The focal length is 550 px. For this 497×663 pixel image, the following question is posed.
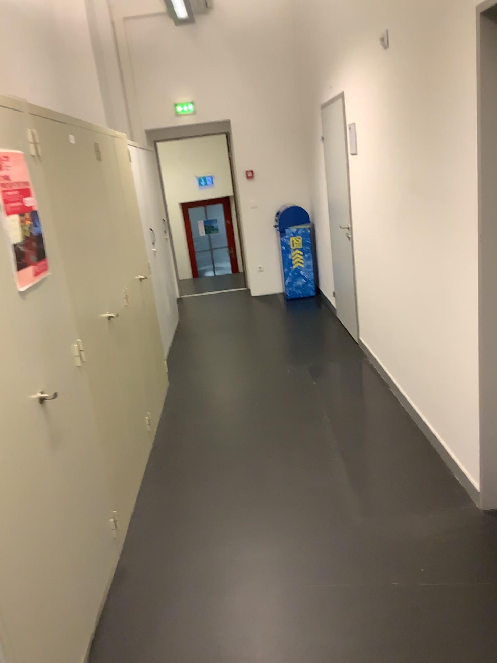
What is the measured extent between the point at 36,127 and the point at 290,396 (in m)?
2.41

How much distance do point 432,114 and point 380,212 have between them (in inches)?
42.8

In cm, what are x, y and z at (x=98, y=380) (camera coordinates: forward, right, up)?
(252, -68, -26)

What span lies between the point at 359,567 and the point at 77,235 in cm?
184

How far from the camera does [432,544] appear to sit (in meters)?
2.26

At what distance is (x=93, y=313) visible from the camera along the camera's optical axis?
259 cm

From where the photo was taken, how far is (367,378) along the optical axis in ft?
13.1

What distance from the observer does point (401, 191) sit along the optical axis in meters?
2.94

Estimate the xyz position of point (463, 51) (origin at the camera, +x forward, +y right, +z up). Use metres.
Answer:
(2.00, 0.78, 0.99)

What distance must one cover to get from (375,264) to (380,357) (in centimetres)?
66

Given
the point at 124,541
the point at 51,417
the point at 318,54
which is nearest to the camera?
the point at 51,417

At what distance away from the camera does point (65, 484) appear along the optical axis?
6.30 ft

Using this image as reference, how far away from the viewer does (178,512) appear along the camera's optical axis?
105 inches

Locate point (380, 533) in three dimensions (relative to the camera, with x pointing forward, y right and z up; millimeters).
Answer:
(2354, 569, -894)

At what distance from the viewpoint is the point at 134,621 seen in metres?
2.05

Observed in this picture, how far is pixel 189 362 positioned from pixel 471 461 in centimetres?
274

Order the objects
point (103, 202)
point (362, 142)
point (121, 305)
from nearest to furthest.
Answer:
point (103, 202) < point (121, 305) < point (362, 142)

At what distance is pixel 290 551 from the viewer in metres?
2.31

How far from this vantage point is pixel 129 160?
4.33 metres

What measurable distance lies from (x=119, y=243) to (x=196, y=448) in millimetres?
1318

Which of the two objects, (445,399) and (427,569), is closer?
(427,569)

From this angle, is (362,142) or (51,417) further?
(362,142)
